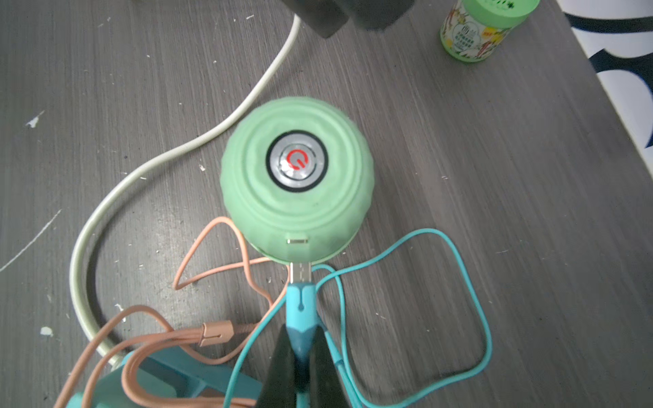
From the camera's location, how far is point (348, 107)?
23.7 cm

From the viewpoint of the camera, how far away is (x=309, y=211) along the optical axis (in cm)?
10.0

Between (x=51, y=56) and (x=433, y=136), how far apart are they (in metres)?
0.411

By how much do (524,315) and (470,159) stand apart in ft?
0.455

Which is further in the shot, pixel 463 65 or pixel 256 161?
pixel 463 65

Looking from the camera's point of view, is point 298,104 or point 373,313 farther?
point 373,313

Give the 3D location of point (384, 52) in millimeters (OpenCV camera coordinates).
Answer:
(78, -158, 253)

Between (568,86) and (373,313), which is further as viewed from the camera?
(568,86)

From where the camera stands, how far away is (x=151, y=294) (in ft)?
0.643

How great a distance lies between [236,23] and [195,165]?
0.161m

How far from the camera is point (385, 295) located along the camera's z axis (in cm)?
19.9

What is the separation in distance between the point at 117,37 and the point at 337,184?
0.315 meters

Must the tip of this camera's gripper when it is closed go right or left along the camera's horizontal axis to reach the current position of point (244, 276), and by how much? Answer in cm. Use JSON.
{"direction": "left", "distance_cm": 6.2}

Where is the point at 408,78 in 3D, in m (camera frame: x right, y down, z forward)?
(0.102, -0.128, 0.247)

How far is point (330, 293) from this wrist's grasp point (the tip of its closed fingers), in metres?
0.106

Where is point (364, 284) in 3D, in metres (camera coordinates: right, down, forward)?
(0.044, 0.064, 0.201)

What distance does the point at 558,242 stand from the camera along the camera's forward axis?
214 millimetres

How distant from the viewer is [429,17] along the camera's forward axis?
10.41 inches

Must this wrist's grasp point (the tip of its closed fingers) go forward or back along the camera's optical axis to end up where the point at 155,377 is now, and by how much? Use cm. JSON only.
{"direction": "forward", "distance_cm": 4.8}

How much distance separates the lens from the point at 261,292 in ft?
0.633

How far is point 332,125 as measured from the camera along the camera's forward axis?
107 mm

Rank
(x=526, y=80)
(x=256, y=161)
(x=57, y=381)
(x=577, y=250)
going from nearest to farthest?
(x=256, y=161)
(x=57, y=381)
(x=577, y=250)
(x=526, y=80)

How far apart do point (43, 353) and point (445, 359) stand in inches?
12.96

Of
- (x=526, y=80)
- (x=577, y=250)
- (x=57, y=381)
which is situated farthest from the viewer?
(x=526, y=80)

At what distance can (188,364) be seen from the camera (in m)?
0.170

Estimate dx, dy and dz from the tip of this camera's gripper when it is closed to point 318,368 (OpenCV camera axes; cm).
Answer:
(0.1, -0.5, -2.6)
